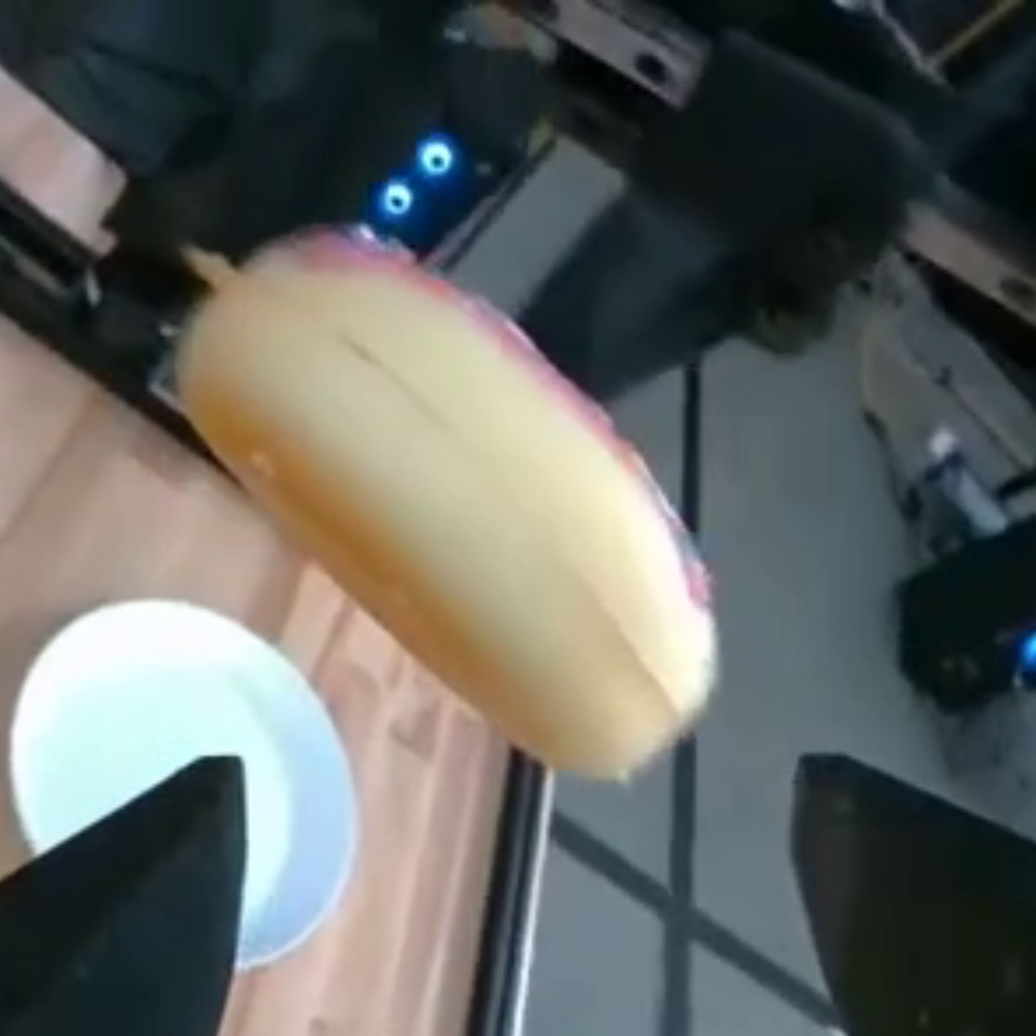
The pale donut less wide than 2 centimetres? no
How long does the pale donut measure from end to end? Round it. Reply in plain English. The longest visible dimension of the pale donut is 7 centimetres.
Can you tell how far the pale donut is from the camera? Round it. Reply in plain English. The z-distance from the camera to the pale donut is 12 centimetres.
